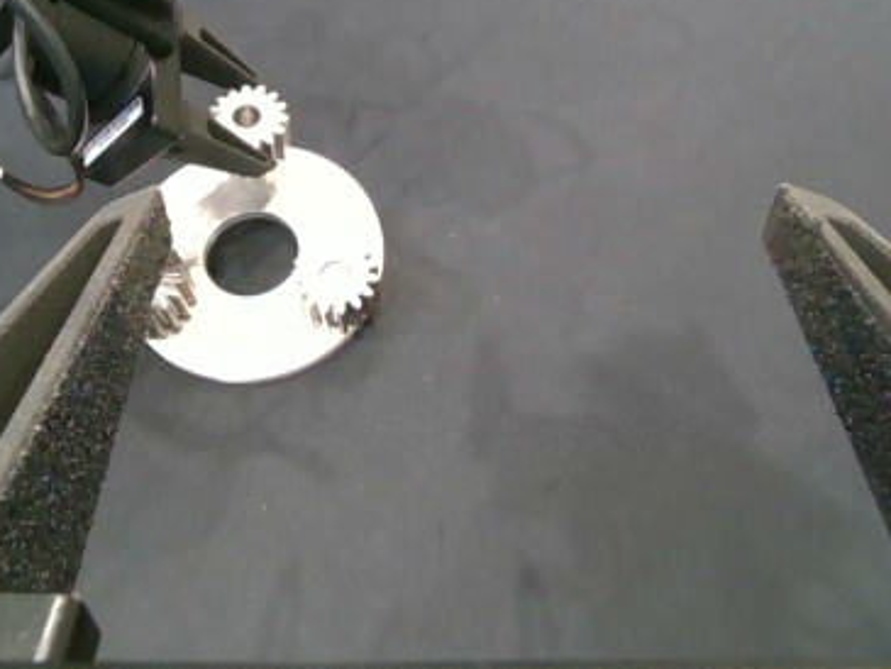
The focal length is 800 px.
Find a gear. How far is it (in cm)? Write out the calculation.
Pixel: (250, 113)
Opposite edges: (228, 95), (289, 136)
Size in the image = √((289 − 228)² + (136 − 95)²) = 73 px
True size ≈ 3.4 cm
Depth = focal length × true size / size in the image = 800 × 3.4 / 73 = 37.3 cm
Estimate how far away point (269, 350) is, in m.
0.392
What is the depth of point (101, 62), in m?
0.300
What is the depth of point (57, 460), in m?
0.084
